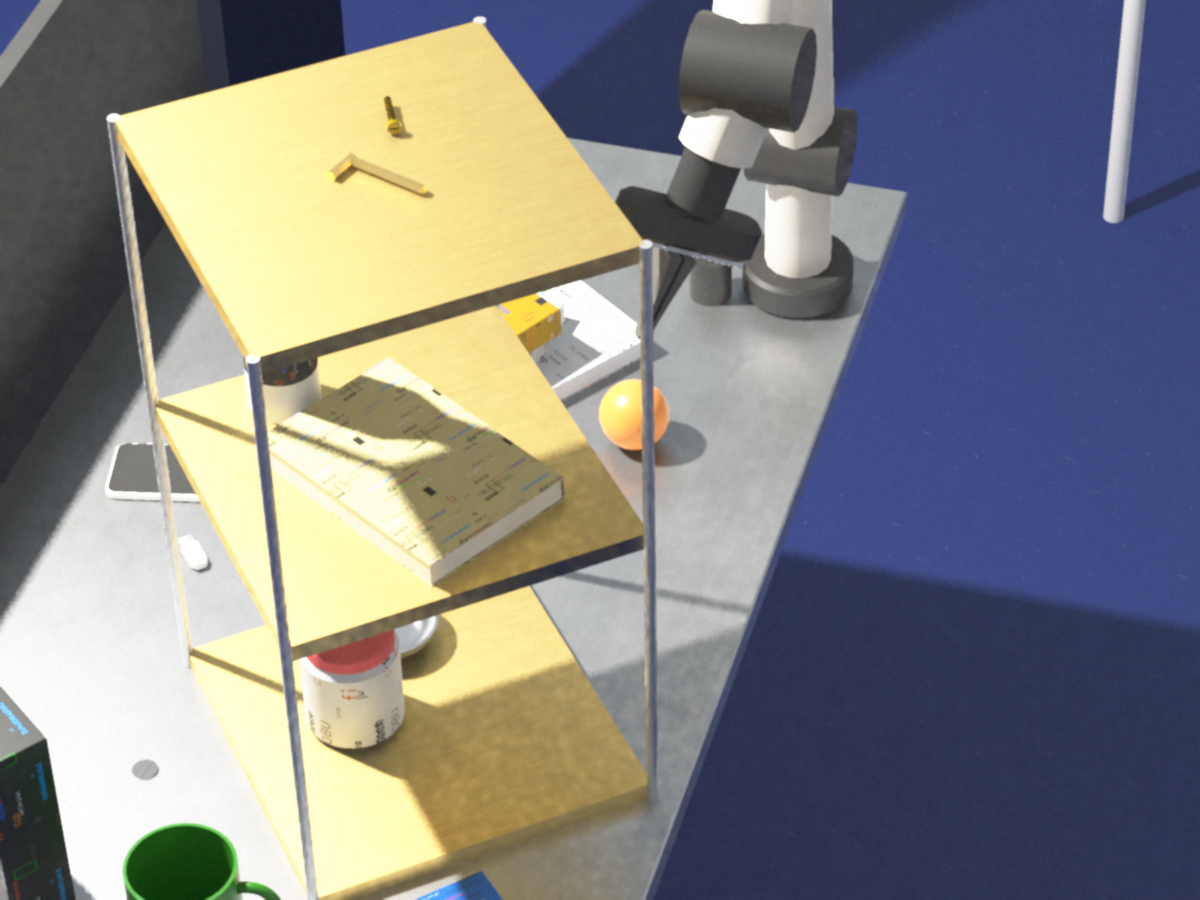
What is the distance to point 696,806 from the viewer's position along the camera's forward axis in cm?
404.8

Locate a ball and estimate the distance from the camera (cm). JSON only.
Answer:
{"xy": [627, 414], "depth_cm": 320.5}

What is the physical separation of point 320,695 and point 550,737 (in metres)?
0.201

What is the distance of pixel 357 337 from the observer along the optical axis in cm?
246.8

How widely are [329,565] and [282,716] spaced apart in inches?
12.46

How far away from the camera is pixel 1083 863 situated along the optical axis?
3.971m

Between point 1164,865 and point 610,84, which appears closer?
point 1164,865

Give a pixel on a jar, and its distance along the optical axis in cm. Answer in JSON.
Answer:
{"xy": [355, 691], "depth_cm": 289.3}

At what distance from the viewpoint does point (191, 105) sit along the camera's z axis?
2668 millimetres

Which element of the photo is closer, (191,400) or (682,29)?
(191,400)

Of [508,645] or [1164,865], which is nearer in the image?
[508,645]

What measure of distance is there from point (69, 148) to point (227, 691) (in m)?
0.667

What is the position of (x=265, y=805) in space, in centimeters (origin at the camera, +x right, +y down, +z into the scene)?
(-27.9, 29.7, 289.9)

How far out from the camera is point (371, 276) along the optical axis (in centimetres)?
250.6

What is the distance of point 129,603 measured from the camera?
10.192 ft

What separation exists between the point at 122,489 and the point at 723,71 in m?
0.801

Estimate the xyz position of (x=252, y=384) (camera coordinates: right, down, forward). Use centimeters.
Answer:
(-24.5, -4.6, 245.0)

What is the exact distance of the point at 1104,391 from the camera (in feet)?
15.051

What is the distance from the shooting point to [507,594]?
3.083 metres
